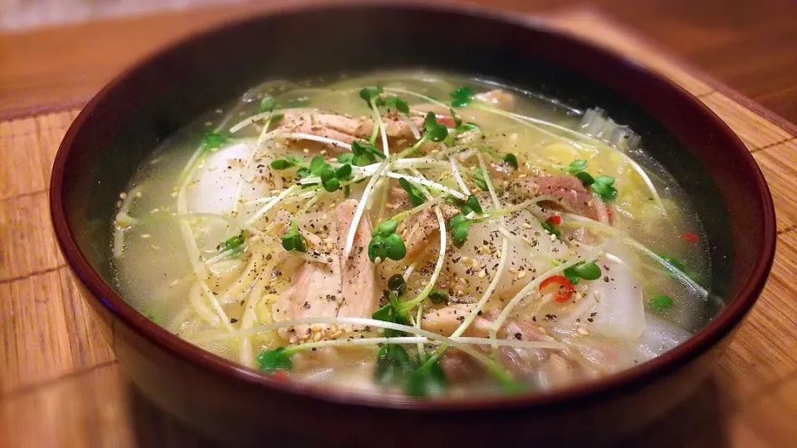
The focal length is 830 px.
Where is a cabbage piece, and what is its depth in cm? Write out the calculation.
Position in the image: (618, 298)
Edges: (616, 244), (619, 338)
Size in pixels = √((619 − 616)² + (338 − 244)²) = 94 px
True size ≈ 2.3 cm
Depth = focal length × true size ÷ size in pixels = 830 × 2.3 ÷ 94 = 20.3 cm
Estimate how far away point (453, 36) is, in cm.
29.3
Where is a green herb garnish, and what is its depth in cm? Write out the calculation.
Position in the image: (594, 182)
Edges: (569, 164), (616, 196)
Size in pixels = √((616 − 569)² + (196 − 164)²) = 57 px
True size ≈ 1.6 cm
Depth = focal length × true size ÷ size in pixels = 830 × 1.6 ÷ 57 = 23.3 cm
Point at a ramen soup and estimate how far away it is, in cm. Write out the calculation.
Position in the image: (414, 237)
Edges: (115, 221), (705, 258)
Size in pixels = √((705 − 115)² + (258 − 221)²) = 591 px
True size ≈ 15.6 cm
Depth = focal length × true size ÷ size in pixels = 830 × 15.6 ÷ 591 = 21.9 cm
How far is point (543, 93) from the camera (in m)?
0.287
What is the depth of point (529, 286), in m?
0.203
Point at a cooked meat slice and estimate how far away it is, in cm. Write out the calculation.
Position in the image: (344, 126)
Edges: (282, 123), (422, 124)
Size in pixels = √((422 − 282)² + (124 − 123)²) = 140 px
True size ≈ 4.3 cm
Depth = focal length × true size ÷ size in pixels = 830 × 4.3 ÷ 140 = 25.5 cm
